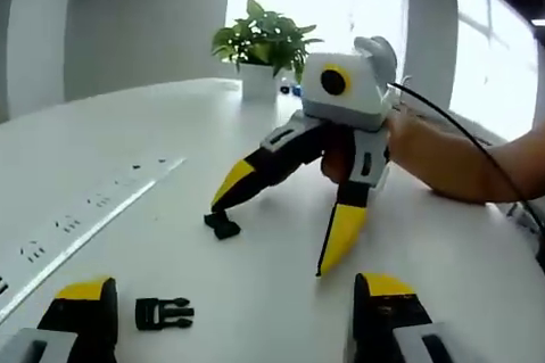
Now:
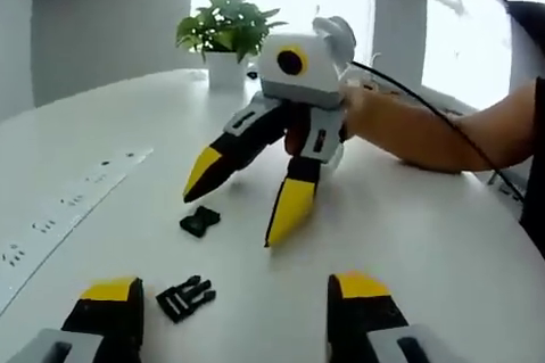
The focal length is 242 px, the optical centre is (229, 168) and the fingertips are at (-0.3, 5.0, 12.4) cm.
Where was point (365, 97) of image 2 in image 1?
[405, 121]
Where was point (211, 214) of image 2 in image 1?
[232, 226]
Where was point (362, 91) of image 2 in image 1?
[398, 114]
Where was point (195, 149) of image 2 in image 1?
[227, 162]
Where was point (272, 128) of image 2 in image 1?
[310, 147]
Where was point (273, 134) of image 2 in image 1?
[311, 154]
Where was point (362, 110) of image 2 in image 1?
[401, 135]
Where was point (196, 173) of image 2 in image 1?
[226, 185]
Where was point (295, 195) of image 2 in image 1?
[347, 221]
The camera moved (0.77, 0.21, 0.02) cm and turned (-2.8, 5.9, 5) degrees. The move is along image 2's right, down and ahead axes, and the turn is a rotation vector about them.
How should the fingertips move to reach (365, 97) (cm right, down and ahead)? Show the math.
Match in image 1: (405, 121)
Lens distortion: too large to triangulate
Estimated depth ≈ 25.5 cm
Right of the camera ≈ 16.9 cm
Down from the camera ≈ -8.8 cm
Offset = (right, down, depth) - fingertips = (16.9, -8.8, 25.5) - (-0.3, 5.0, 12.4) = (17.2, -13.8, 13.1) cm
If I closed now, would that point be between the fingertips? no
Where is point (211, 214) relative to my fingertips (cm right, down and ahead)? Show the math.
Match in image 1: (232, 226)
Lens distortion: small
With the camera's turn undone = (232, 226) rotated by (2.8, -5.9, -5) degrees = (212, 214)
Disparity in x = 212 - 211 = 1 px, too small to triangulate
Estimated depth ≈ 18.9 cm
Right of the camera = (x - centre x) × depth / focal length = (211 - 229) × 18.9 / 242 = -1.4 cm
Down from the camera = (y - centre y) × depth / focal length = (214 - 168) × 18.9 / 242 = 3.6 cm
Offset = (right, down, depth) - fingertips = (-1.4, 3.6, 18.9) - (-0.3, 5.0, 12.4) = (-1.1, -1.4, 6.5) cm
If I closed now, would that point be between the fingertips? no
